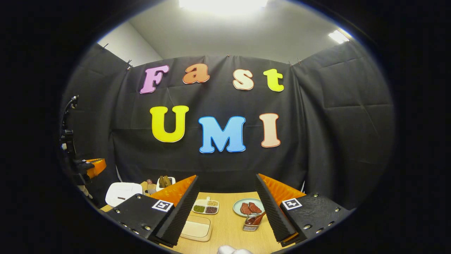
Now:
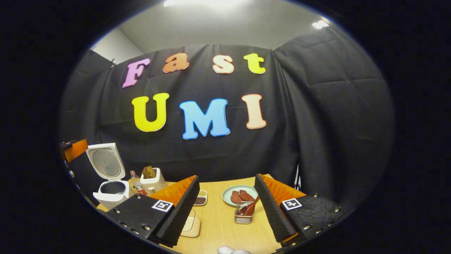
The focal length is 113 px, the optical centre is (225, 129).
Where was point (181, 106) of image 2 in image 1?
[200, 120]
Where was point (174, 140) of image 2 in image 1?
[191, 152]
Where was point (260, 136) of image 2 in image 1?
[273, 154]
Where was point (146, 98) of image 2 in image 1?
[165, 108]
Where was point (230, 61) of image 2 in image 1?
[250, 76]
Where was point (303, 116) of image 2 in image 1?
[315, 137]
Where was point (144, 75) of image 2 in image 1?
[163, 83]
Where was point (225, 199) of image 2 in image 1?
[235, 210]
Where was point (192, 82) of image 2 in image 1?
[212, 96]
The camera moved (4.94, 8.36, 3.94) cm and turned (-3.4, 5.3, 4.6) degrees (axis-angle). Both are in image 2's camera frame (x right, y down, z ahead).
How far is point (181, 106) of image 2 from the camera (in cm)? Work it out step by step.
Match in image 1: (200, 120)
Lens distortion: too large to triangulate
Estimated depth ≈ 72.8 cm
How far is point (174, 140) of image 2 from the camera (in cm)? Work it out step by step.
Match in image 1: (191, 152)
Lens distortion: small
With the camera's turn undone = (191, 152) rotated by (3.4, -5.3, -4.6) degrees = (181, 149)
Shift in y = 149 − 140 = 9 px, too small to triangulate
Estimated depth ≈ 72.3 cm
